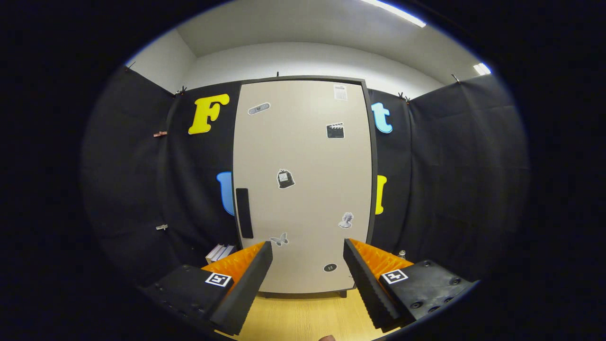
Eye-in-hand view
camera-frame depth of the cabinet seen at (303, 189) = 33.2 centimeters
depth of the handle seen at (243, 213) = 32.3 centimeters
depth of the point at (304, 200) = 33.3 centimeters
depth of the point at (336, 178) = 33.4 centimeters
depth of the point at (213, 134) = 72.0 centimeters
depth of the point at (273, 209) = 33.1 centimeters
